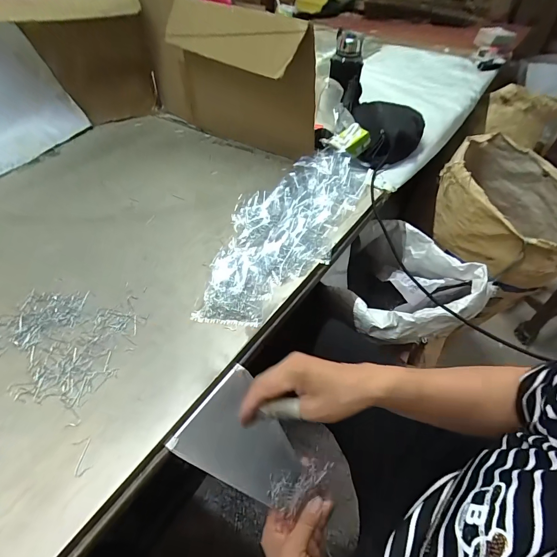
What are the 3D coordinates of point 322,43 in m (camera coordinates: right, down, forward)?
(0.296, -1.585, 2.226)

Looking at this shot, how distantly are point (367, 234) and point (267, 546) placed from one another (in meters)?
0.621

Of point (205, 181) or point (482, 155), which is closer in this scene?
point (205, 181)

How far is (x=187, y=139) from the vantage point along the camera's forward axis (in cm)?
82.7

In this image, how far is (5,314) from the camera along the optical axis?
461mm

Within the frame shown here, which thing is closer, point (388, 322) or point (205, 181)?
point (388, 322)

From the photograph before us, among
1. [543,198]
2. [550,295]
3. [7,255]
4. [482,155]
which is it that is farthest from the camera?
[550,295]

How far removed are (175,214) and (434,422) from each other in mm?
524

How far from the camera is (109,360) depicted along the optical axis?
409 millimetres

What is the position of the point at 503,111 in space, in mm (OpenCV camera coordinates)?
(914, -678, 1344)

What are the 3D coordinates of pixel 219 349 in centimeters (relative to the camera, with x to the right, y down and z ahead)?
(-7.5, 9.0, 42.0)

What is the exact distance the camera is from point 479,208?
774 millimetres

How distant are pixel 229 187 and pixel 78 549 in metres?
0.583

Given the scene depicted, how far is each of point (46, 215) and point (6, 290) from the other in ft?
0.621

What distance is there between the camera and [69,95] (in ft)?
2.753

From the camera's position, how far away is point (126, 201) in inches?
25.60

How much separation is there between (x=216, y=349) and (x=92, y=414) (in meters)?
0.150

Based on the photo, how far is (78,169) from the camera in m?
0.731

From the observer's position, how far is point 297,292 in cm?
49.3

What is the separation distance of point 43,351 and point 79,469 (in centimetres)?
16.4

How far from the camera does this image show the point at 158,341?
43.0cm

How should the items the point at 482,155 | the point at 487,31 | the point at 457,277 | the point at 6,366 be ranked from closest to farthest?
the point at 6,366 → the point at 457,277 → the point at 482,155 → the point at 487,31

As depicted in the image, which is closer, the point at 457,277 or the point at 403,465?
the point at 403,465
